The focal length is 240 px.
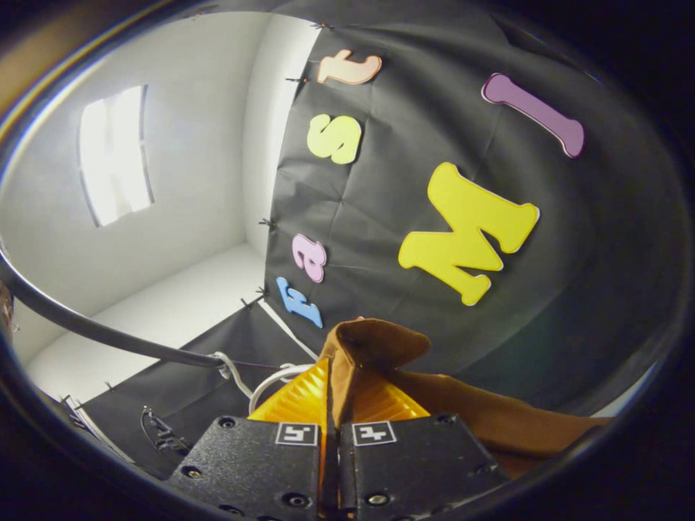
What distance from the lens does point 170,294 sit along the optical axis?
70.99 inches

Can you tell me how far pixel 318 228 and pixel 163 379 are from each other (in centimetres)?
136.4

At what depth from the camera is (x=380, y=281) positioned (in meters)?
0.788

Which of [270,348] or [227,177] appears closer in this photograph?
[270,348]

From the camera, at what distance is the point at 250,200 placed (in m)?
2.171

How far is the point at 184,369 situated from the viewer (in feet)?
3.166

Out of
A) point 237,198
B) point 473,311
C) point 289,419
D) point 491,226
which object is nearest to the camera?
point 289,419

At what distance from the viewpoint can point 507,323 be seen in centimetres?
50.7

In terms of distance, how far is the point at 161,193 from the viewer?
1.476m

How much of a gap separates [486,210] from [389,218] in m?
0.302

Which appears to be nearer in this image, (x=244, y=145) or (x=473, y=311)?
(x=473, y=311)

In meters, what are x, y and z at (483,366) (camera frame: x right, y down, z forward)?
(0.436, 0.375, 0.567)

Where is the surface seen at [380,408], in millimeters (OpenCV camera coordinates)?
(16, 77, 85)

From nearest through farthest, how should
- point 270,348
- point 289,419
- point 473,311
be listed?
point 289,419 < point 473,311 < point 270,348

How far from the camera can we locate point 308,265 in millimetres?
1059

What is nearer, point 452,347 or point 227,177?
point 452,347

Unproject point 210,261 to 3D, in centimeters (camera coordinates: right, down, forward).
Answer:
(-155.2, 0.6, 229.3)

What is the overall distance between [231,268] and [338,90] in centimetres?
221.1

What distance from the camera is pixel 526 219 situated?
422 millimetres

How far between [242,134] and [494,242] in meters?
2.379

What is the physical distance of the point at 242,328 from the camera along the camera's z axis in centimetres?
126.0

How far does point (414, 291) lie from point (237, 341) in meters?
1.092
